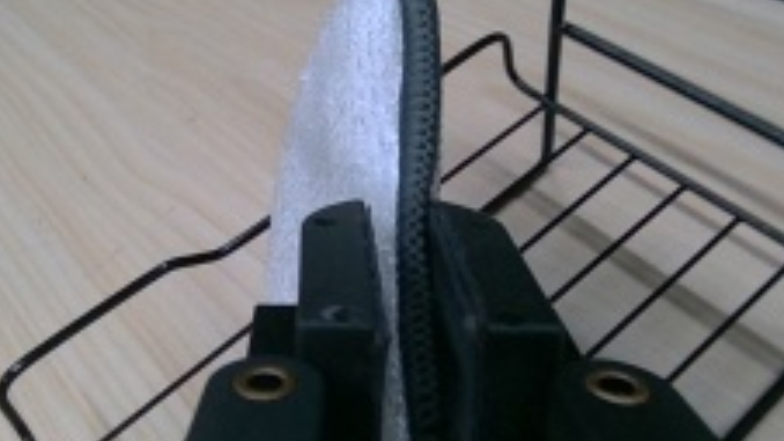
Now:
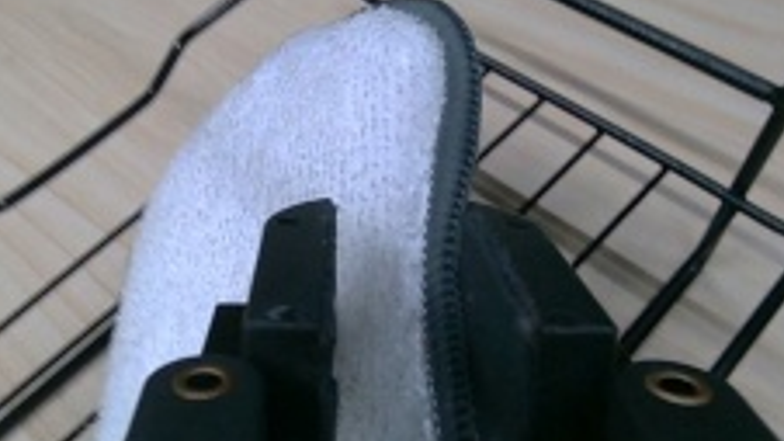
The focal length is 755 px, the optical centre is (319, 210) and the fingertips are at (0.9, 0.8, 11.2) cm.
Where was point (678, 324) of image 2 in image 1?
out of view
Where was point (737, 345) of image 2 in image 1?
out of view
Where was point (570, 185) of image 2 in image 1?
[708, 267]
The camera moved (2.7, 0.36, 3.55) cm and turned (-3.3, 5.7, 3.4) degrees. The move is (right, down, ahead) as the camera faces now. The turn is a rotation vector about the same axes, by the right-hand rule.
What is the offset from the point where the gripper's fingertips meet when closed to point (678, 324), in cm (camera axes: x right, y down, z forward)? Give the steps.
Same point in image 1: out of view, so can't triangulate
Estimated depth ≈ 18.8 cm
Right of the camera = (x - centre x) · depth / focal length = (678 - 319) · 18.8 / 755 = 8.9 cm
Down from the camera = (y - centre y) · depth / focal length = (324 - 210) · 18.8 / 755 = 2.8 cm
Offset = (right, down, depth) - fingertips = (8.9, 2.8, 18.8) - (0.9, 0.8, 11.2) = (8.0, 2.0, 7.6) cm
Is that point where the fingertips would close? no
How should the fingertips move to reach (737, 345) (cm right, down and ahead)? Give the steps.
Same point in image 1: out of view, so can't triangulate
Estimated depth ≈ 12.9 cm
Right of the camera = (x - centre x) · depth / focal length = (737 - 319) · 12.9 / 755 = 7.1 cm
Down from the camera = (y - centre y) · depth / focal length = (345 - 210) · 12.9 / 755 = 2.3 cm
Offset = (right, down, depth) - fingertips = (7.1, 2.3, 12.9) - (0.9, 0.8, 11.2) = (6.2, 1.5, 1.7) cm
Is that point where the fingertips would close? no
